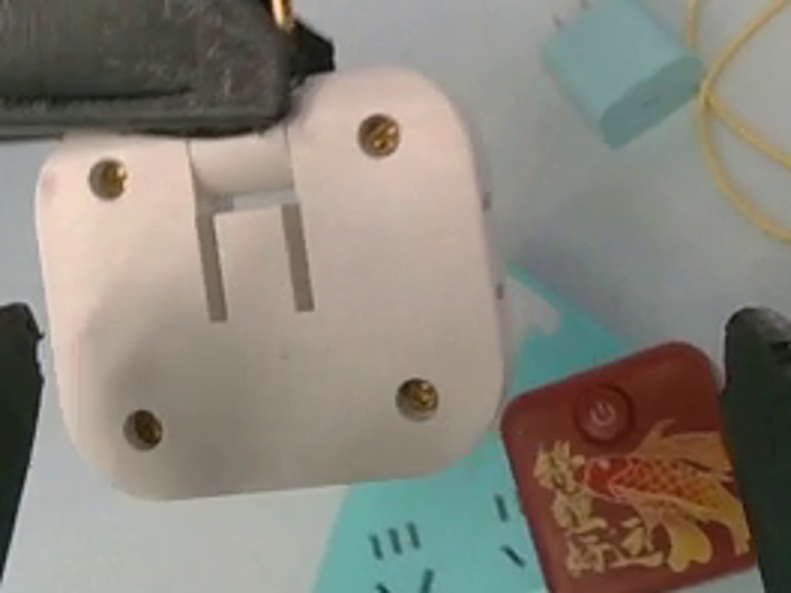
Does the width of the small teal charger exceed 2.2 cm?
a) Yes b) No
a) Yes
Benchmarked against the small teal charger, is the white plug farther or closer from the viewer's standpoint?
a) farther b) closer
b) closer
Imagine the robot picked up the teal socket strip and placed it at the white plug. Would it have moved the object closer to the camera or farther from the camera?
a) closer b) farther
a) closer
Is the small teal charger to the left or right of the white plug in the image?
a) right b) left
a) right
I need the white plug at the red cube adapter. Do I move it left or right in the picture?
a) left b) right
b) right
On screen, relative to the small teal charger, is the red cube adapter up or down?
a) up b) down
b) down
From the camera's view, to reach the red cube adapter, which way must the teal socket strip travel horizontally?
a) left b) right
b) right
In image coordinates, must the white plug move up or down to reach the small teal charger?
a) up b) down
a) up
